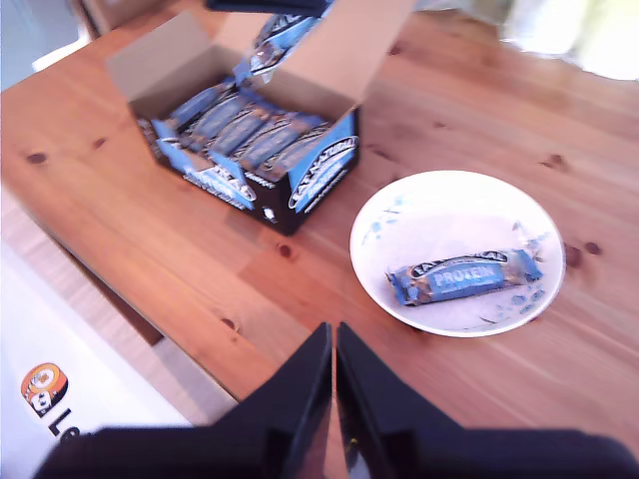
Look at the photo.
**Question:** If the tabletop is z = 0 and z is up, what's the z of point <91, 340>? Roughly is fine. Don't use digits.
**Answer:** Seventeen millimetres

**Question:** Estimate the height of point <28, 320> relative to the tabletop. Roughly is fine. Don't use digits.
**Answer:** Eighteen millimetres

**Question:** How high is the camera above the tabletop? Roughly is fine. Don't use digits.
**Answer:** Three hundred ninety millimetres

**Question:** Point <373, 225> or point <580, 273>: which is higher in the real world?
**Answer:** Point <373, 225>

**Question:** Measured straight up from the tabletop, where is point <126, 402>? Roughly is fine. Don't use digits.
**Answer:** Eighteen millimetres

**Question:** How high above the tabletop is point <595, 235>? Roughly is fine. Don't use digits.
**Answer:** Zero millimetres

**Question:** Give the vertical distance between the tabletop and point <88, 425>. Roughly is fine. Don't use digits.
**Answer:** Twenty millimetres

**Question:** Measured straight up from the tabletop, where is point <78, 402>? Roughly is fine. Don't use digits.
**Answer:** Twenty millimetres

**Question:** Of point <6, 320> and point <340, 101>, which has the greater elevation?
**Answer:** Point <340, 101>

